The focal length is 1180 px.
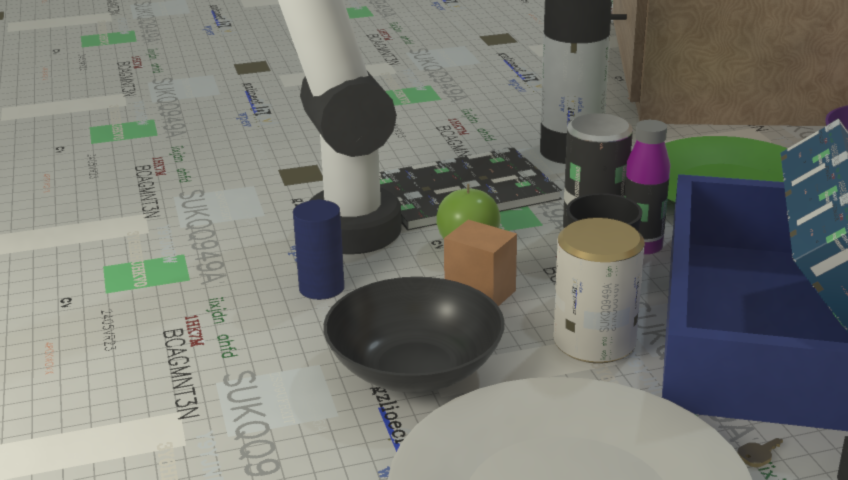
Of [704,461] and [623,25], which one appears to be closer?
[704,461]

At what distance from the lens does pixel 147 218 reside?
4.245 ft

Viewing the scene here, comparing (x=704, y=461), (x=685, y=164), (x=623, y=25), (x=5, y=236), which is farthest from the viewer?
(x=623, y=25)

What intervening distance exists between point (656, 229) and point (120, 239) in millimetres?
562

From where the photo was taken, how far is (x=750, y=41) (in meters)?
1.435

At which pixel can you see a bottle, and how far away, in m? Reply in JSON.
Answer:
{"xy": [649, 181], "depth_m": 1.164}

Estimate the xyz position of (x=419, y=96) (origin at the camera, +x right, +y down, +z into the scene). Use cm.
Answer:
(-0.6, -19.4, 159.2)

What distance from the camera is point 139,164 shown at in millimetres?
1417

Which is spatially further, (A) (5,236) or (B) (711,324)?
(A) (5,236)

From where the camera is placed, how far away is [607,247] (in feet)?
3.261

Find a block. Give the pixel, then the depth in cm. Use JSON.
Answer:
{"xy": [482, 259], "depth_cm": 109.5}

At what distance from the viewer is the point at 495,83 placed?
162.9 cm

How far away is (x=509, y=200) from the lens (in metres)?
1.290

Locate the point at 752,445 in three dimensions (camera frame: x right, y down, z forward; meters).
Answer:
(0.259, 0.162, 0.928)

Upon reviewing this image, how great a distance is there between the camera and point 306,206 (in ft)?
3.684

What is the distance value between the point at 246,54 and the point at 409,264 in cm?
67.9

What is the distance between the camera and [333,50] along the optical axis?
112.2 centimetres

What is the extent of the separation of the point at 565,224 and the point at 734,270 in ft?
0.591

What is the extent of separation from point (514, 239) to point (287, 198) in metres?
0.327
